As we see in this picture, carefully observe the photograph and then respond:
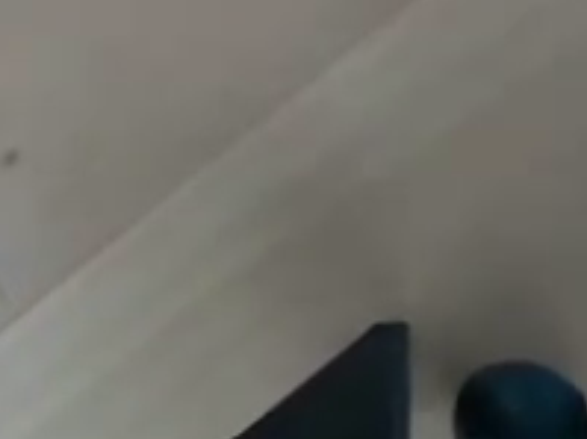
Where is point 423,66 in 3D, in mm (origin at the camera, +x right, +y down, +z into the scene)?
(13, -15, 90)

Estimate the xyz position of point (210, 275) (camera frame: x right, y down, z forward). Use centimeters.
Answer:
(-0.8, 0.6, 10.0)

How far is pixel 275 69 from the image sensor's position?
0.303 ft

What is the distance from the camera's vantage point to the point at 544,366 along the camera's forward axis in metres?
0.096

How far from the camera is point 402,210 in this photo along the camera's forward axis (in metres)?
0.094

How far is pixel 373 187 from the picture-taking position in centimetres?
9.4

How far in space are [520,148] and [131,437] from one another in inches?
2.05

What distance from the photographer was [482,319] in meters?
0.096

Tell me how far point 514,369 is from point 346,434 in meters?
0.026

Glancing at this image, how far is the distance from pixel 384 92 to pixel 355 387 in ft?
0.092

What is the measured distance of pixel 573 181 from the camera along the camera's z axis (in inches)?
3.57

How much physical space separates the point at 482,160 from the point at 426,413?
0.092 ft

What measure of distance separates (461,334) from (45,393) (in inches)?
1.78

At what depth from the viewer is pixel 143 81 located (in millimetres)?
95

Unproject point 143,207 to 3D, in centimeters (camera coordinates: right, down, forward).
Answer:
(-1.5, -0.1, 9.9)

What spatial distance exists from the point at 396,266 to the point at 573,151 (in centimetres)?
2.1

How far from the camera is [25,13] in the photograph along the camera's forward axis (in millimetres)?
95

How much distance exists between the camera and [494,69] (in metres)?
0.089
